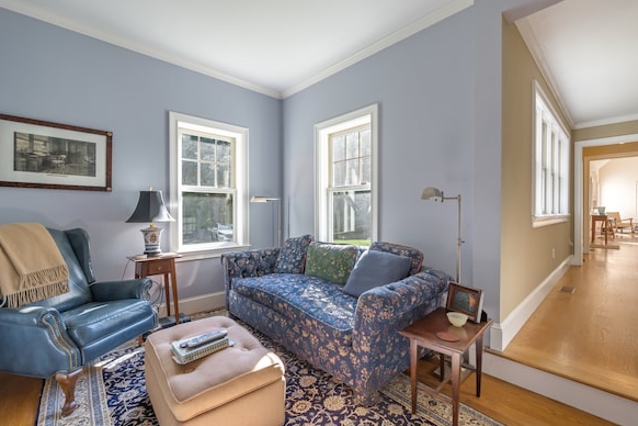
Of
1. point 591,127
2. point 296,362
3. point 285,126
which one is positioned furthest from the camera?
point 591,127

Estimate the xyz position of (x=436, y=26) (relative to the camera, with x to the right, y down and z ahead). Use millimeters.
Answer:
(1023, -1615, 2431)

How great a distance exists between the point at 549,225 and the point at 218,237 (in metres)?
4.13

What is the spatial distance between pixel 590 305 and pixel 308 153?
11.6ft

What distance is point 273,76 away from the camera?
3.56m

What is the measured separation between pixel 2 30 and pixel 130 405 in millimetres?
3030

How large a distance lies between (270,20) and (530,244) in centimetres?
317

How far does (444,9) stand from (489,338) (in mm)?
2646

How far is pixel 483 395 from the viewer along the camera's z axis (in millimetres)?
1799

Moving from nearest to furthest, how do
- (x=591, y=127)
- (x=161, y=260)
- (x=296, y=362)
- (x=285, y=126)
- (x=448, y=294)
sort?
(x=448, y=294), (x=296, y=362), (x=161, y=260), (x=285, y=126), (x=591, y=127)

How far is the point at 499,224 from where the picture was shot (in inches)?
79.7

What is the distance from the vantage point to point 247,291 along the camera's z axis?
8.73 feet

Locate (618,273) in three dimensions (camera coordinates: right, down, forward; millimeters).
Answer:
(4552, 923, 4267)

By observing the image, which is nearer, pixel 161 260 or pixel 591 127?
pixel 161 260

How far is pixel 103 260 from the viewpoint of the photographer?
106 inches

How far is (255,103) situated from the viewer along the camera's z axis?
12.6ft

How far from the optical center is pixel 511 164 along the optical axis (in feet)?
7.17

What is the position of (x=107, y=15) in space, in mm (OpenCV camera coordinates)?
(-1847, -1722, 2447)

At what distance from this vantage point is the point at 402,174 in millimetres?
2700

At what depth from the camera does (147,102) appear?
9.72 ft

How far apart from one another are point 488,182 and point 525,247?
3.15 feet

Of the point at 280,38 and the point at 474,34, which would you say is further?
the point at 280,38

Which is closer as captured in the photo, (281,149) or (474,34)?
(474,34)
